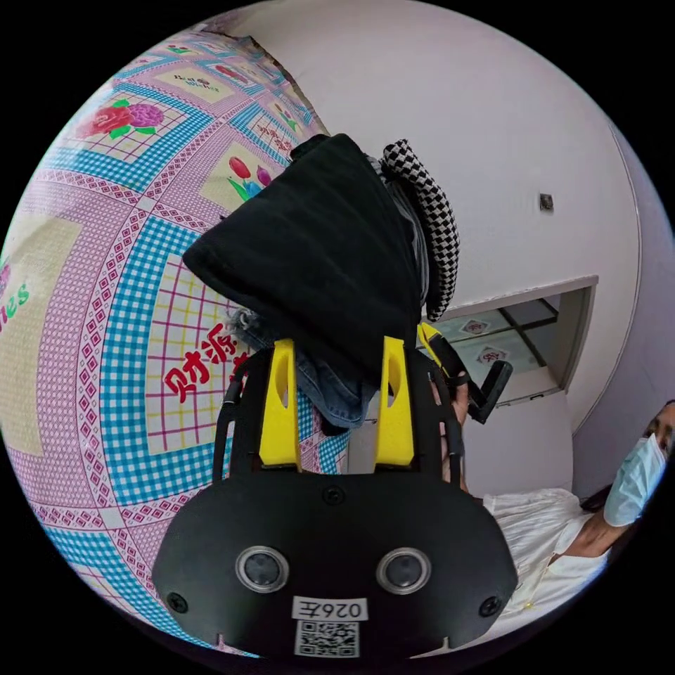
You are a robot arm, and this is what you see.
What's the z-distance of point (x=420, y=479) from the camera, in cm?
about 5 centimeters
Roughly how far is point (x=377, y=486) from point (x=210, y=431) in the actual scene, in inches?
about 7 inches
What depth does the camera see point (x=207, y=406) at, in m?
about 0.16 meters
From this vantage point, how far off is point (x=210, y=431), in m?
about 0.15 meters
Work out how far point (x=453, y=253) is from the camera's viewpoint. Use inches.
about 17 inches
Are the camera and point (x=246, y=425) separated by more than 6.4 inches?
no
